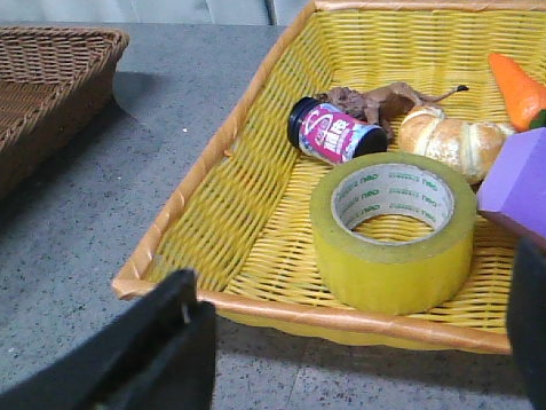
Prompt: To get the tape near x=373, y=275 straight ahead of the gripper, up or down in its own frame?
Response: down

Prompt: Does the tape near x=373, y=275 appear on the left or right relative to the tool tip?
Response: right

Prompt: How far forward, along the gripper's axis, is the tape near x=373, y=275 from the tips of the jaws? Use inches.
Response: roughly 7.5 in

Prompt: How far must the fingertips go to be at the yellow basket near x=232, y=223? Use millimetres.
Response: roughly 306 mm

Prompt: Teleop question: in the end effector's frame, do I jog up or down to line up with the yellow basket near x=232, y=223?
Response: down

